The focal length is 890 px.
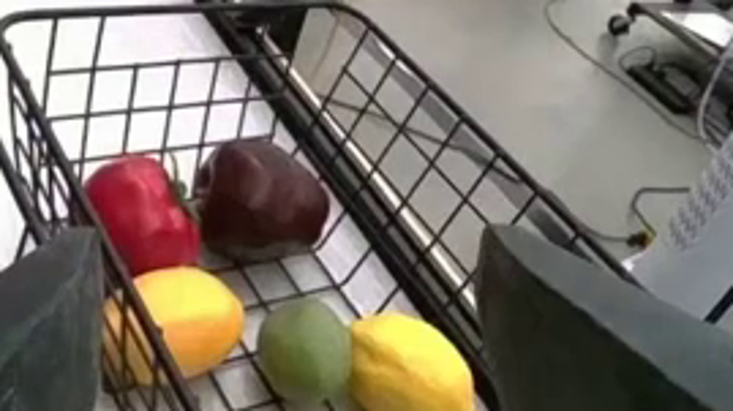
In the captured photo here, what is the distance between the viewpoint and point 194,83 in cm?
65.4

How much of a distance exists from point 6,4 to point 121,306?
36.2 centimetres

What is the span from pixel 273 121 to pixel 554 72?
2594 millimetres

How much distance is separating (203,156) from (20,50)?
0.527 ft

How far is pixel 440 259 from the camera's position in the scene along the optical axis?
56.3 cm

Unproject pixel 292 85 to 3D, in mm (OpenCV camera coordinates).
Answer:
(-57, -91, 671)

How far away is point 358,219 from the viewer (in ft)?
1.921

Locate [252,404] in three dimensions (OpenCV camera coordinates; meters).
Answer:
(-0.058, 0.098, 0.449)

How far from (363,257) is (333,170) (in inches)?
3.70

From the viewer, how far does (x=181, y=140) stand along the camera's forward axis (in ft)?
1.950

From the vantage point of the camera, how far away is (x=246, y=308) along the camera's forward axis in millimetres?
493

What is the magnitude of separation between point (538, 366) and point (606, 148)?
9.170 feet

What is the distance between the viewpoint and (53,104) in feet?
1.881

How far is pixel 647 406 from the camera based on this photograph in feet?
0.256

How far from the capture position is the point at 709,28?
337.3 cm

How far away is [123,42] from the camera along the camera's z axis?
663 mm

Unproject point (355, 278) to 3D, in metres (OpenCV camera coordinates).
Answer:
(-0.009, 0.043, 0.546)
